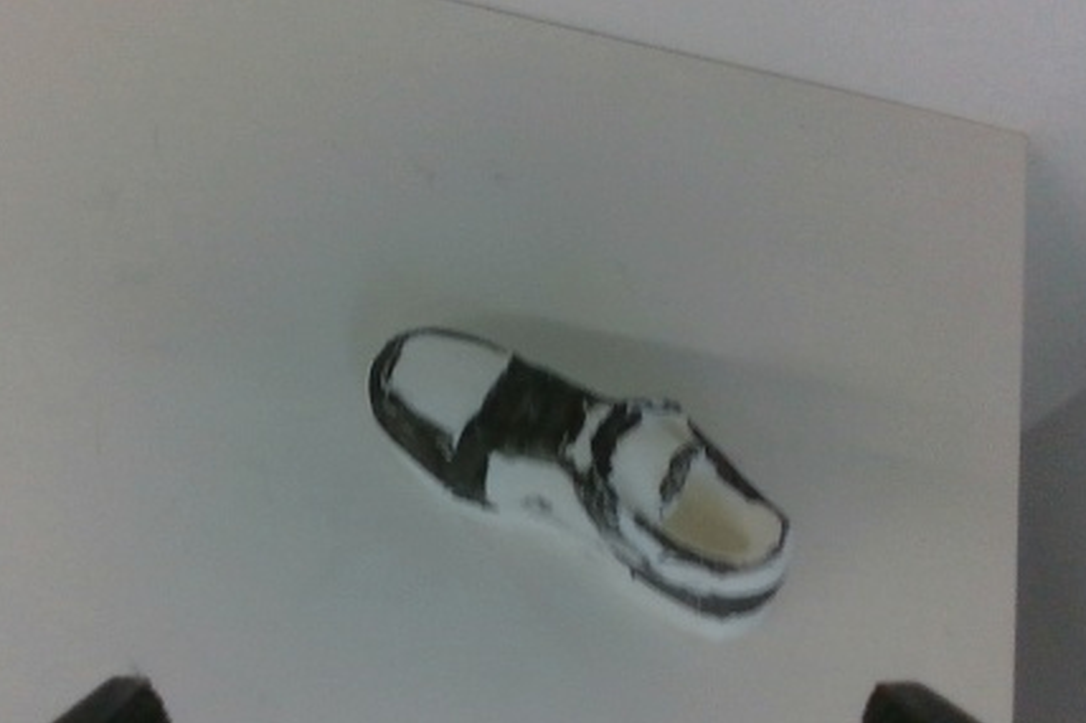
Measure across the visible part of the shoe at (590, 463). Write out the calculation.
True size ~ 16.6 cm
Endpoints: (375, 356), (786, 561)
Apparent size = sqrt((786 - 375)**2 + (561 - 356)**2) = 459 px
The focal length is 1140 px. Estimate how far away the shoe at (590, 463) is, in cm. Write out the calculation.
Distance from the camera = focal length * true size / apparent size = 1140 * 16.6 / 459 = 41.2 cm
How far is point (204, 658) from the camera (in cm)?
40.5
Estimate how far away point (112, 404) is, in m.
0.441
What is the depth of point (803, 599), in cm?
43.0
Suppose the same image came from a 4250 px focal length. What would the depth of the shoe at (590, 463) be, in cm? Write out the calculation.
Distance from the camera = focal length * true size / apparent size = 4250 * 16.6 / 459 = 153.7 cm
